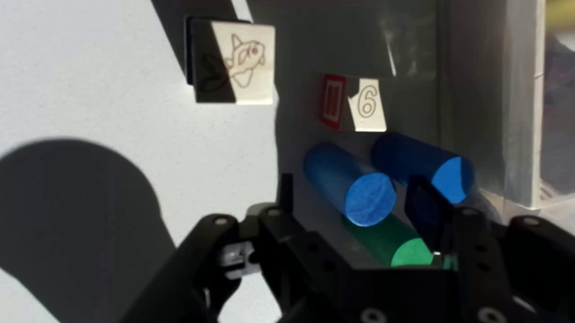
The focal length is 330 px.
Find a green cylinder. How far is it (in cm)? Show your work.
Position in the image: (390, 239)
Endpoints: (372, 254), (403, 223)
Size in pixels = √((403 − 372)² + (254 − 223)²) = 44 px
Real size ≈ 2.6 cm
Distance = focal length × real size / size in pixels = 330 × 2.6 / 44 = 19.5 cm
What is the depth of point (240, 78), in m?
0.126
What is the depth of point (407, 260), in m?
0.182
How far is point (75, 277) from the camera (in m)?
0.191
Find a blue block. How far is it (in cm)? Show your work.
Position in the image: (358, 189)
Endpoints: (331, 202), (366, 163)
Size in pixels = √((366 − 331)² + (202 − 163)²) = 52 px
Real size ≈ 2.7 cm
Distance = focal length × real size / size in pixels = 330 × 2.7 / 52 = 17.1 cm
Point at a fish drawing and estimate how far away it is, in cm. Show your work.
Position in the image: (236, 67)
Endpoints: (201, 62), (264, 62)
Size in pixels = 264 − 201 = 63 px
Real size ≈ 2.4 cm
Distance = focal length × real size / size in pixels = 330 × 2.4 / 63 = 12.6 cm
